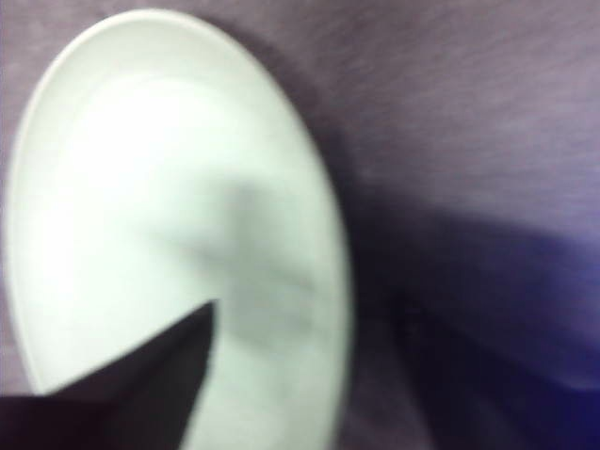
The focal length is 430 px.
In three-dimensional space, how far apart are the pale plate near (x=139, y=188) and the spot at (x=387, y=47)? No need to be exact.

They're about 12 centimetres apart.

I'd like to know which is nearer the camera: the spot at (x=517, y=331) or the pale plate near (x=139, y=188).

It looks like the spot at (x=517, y=331) is nearer.

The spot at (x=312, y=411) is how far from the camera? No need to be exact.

I'd say 15 centimetres.

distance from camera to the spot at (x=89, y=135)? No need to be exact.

Depth: 20 centimetres.

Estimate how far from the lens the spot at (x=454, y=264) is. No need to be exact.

Around 12 centimetres.

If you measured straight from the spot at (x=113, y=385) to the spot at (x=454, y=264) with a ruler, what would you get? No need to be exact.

~9 centimetres

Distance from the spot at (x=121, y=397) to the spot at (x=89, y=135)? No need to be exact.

roughly 16 centimetres

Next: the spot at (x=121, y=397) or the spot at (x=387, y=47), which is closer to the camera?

The nearer one is the spot at (x=121, y=397).

